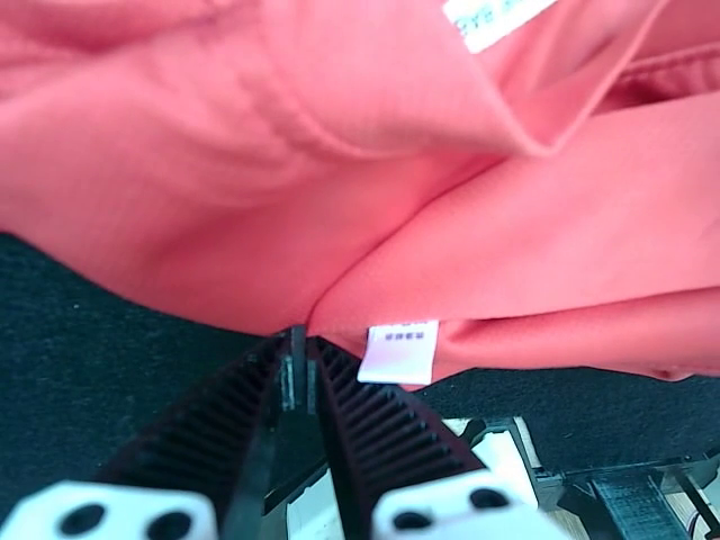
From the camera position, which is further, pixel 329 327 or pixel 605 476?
pixel 605 476

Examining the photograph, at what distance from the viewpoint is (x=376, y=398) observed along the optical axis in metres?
0.104

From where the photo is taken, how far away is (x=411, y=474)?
8.5 cm

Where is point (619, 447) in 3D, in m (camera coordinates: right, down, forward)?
(0.120, 0.082, 0.234)

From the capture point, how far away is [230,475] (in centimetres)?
8.4

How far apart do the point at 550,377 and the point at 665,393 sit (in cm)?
6.2

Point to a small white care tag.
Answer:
(398,351)

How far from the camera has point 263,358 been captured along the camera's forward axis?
0.120 metres

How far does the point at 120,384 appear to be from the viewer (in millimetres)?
151

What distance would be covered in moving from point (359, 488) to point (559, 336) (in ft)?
0.298

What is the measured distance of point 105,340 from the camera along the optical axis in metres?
0.140

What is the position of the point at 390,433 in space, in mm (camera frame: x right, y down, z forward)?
(6, 31, 94)

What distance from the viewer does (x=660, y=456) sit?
246 mm

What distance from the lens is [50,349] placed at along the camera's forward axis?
0.454 ft

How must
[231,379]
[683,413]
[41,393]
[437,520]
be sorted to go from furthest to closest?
[683,413], [41,393], [231,379], [437,520]

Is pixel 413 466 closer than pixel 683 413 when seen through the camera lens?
Yes

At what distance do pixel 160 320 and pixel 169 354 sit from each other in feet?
0.044

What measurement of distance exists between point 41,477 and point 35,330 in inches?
2.69
